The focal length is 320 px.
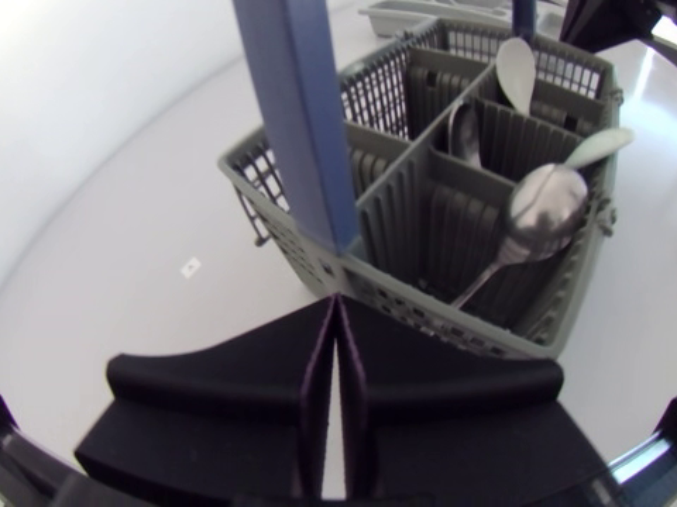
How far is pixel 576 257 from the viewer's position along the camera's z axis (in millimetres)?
82

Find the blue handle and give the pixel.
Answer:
[301,127]

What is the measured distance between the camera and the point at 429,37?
0.643ft

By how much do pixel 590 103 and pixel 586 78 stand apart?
65 millimetres

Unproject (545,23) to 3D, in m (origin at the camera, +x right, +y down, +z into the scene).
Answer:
(0.390, -0.420, 0.384)

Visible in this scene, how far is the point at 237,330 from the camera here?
0.218 meters

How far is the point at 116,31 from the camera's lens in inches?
13.36

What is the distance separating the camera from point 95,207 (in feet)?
1.199

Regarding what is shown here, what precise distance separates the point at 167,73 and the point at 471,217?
58.7 cm

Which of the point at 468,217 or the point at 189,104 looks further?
the point at 189,104

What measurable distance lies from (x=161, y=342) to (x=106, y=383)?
0.076 metres

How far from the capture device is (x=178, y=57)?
1.497 feet

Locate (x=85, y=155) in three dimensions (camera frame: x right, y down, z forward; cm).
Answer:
(-44.4, -16.1, 41.0)

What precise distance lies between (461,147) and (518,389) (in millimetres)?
122

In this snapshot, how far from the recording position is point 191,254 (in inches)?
10.60

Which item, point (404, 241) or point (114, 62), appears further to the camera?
point (114, 62)

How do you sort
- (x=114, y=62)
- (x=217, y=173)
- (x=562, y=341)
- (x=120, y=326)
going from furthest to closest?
(x=114, y=62) > (x=217, y=173) > (x=120, y=326) > (x=562, y=341)

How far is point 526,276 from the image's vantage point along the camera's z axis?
0.127 meters
